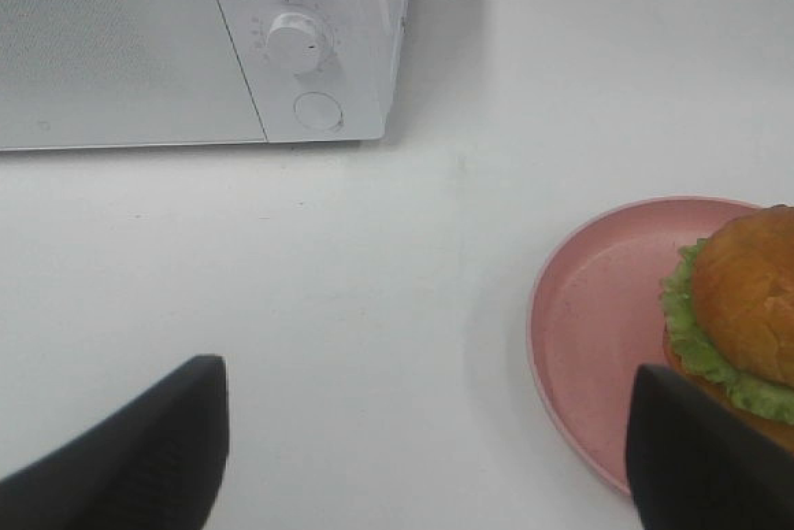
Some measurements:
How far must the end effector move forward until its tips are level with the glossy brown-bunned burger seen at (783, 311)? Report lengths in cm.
15.7 centimeters.
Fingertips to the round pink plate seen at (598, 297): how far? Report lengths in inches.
12.4 inches.
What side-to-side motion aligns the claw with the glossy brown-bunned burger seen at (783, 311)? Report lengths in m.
0.151 meters to the right.
